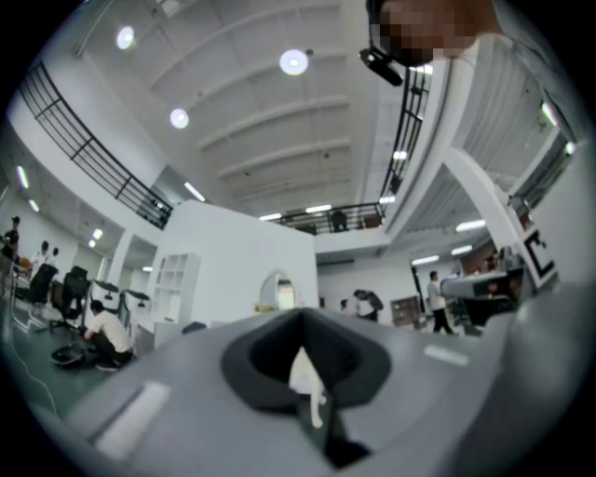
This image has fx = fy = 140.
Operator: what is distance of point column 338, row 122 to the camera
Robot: 3.84 meters
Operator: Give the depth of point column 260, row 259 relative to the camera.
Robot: 1.91 meters
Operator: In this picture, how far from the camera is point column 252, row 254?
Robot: 1.97 meters
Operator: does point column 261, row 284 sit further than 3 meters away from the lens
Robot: Nope
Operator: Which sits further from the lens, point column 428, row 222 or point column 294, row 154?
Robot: Point column 294, row 154
